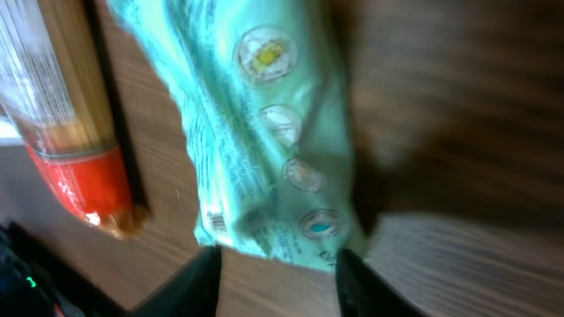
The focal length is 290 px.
Give me the depth of the green packet near (263, 132). I need it in centimeters. Answer in JSON.

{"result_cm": 8.1}

Give me the depth of the spot at pixel (47, 201). I need it in centimeters. Answer in JSON.

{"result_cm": 31.2}

Give me the depth of the spot at pixel (141, 144). I need it in centimeters. Answer in JSON.

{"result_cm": 16.3}

Give me the depth of the spot at pixel (532, 234). I need it in centimeters. Answer in JSON.

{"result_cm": 8.0}

Give me the depth of the spot at pixel (474, 290). I need it in centimeters. Answer in JSON.

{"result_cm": 9.7}

